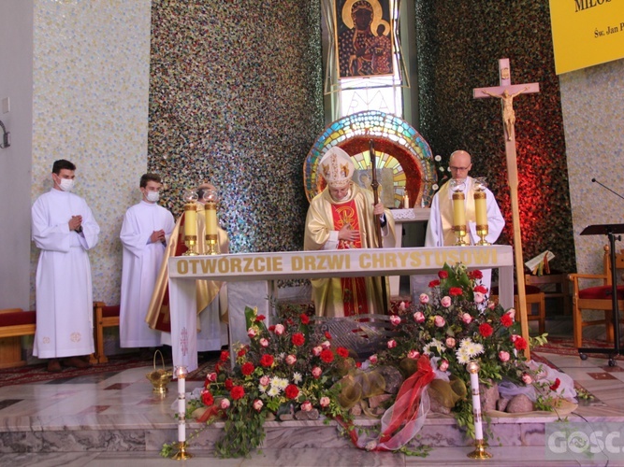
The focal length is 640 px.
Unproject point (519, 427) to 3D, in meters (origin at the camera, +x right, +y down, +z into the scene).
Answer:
(1.14, 1.06, 3.47)

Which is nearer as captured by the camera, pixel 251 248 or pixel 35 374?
pixel 35 374

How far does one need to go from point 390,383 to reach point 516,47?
19.5 feet

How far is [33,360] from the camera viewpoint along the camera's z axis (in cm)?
667

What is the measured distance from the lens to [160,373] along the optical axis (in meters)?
4.55

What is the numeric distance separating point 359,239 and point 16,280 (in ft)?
13.1

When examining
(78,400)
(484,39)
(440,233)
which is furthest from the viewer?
(484,39)

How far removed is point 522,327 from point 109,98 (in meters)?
5.14

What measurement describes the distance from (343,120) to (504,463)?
24.7ft

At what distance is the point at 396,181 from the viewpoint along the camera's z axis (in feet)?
33.2

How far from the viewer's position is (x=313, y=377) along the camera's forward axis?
3.74 metres

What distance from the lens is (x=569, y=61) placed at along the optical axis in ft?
24.1

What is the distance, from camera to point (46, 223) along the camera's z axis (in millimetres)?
6311

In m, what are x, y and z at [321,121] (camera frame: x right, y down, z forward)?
(0.17, -1.99, 11.35)

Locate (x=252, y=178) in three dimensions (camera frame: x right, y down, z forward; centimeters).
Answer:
(-84, -77, 892)

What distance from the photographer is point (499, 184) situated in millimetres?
8543

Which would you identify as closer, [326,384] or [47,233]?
[326,384]

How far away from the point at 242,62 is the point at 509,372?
6.33 meters

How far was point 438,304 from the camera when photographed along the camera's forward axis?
3.95 meters

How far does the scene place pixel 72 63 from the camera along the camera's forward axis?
693 centimetres

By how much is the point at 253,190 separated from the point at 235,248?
0.92 meters

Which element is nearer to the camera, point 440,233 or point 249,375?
point 249,375

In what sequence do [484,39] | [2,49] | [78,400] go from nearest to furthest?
[78,400]
[2,49]
[484,39]
